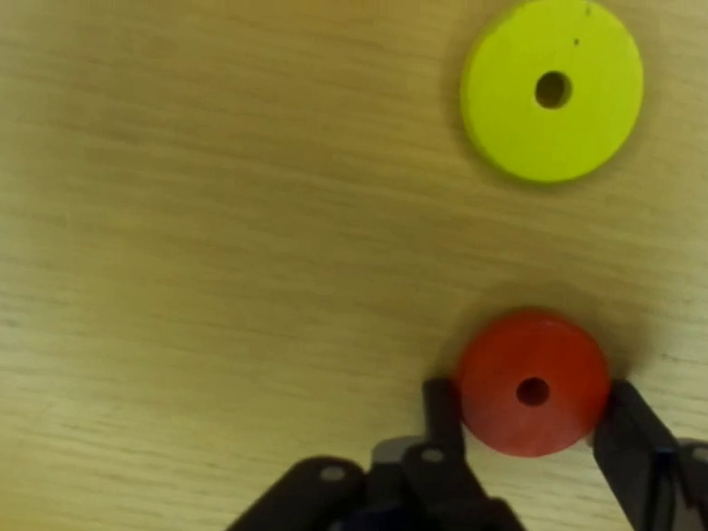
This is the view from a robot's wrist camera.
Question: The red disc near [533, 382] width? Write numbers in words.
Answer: Four centimetres

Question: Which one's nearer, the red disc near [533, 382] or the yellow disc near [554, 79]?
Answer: The yellow disc

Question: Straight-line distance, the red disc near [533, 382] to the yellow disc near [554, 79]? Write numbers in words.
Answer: Seven centimetres

